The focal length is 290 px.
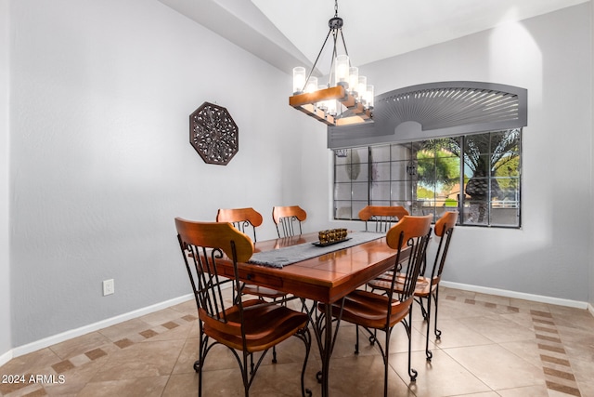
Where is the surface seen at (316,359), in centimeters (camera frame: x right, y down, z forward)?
(13, 106, 194)

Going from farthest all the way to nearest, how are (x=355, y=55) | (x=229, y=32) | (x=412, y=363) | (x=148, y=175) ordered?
(x=355, y=55), (x=229, y=32), (x=148, y=175), (x=412, y=363)

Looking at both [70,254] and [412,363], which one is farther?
[70,254]

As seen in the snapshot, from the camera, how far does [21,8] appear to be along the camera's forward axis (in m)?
2.02

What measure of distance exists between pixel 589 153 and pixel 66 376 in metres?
4.55

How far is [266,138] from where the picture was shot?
4.09 meters

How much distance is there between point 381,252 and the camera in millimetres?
1833

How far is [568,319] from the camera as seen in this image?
2.57 meters

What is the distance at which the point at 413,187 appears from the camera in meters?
3.94

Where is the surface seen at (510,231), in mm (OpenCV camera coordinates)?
(2296, 360, 3172)

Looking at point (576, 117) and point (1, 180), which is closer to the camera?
point (1, 180)

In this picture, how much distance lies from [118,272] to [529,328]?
347 cm

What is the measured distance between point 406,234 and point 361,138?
2964 millimetres

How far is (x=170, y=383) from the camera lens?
1712 mm

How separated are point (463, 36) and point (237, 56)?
8.89ft

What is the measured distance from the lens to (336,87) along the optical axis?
1977 millimetres

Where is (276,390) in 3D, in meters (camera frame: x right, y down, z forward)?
(-0.12, 1.07, 1.64)

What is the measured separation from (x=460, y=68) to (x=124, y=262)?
163 inches

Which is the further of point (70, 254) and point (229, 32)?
point (229, 32)

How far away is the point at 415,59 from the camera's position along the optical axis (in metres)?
3.79

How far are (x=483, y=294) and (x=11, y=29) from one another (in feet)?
15.5

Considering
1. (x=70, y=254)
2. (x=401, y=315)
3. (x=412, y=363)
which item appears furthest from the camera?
(x=70, y=254)

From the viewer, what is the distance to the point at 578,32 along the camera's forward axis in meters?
2.86
